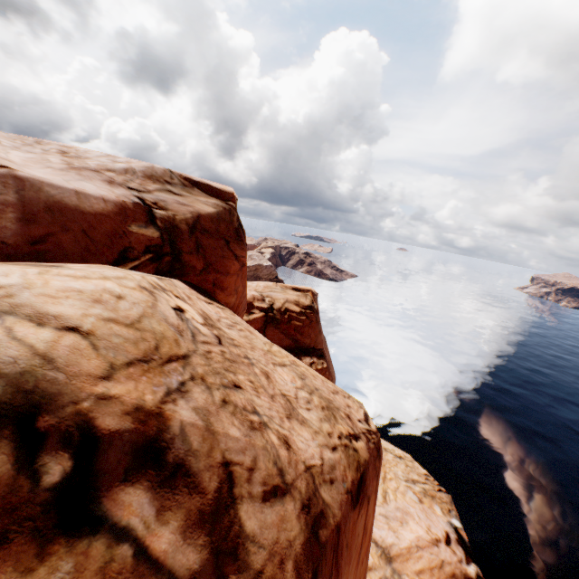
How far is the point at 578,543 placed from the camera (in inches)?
1162

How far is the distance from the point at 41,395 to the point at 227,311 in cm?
668

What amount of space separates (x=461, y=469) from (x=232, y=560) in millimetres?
44565

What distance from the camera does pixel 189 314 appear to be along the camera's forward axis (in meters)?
6.35

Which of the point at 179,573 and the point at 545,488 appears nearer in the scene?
the point at 179,573

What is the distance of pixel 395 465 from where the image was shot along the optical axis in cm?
1513

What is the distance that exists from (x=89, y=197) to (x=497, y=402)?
219ft

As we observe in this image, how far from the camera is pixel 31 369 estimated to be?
2729 millimetres

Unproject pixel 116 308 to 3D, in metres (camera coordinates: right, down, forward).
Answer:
(-2.66, 0.30, 4.44)

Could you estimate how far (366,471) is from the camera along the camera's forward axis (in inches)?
282

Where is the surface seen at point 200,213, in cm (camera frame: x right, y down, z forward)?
(-334, -283, 1085)

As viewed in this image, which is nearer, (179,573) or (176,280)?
(179,573)

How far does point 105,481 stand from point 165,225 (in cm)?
769

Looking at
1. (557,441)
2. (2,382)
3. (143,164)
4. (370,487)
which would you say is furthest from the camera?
(557,441)

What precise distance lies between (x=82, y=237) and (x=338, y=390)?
8567 millimetres

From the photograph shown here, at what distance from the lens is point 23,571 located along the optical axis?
206 centimetres

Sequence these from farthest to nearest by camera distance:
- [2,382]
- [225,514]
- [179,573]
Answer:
[225,514] → [179,573] → [2,382]

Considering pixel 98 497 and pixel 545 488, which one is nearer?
pixel 98 497

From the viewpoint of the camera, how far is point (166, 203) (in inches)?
393

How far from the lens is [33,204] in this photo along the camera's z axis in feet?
20.0

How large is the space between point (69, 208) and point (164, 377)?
17.2ft

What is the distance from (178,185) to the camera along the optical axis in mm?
11391

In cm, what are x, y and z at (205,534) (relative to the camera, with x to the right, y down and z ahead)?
(-89, 262, 309)
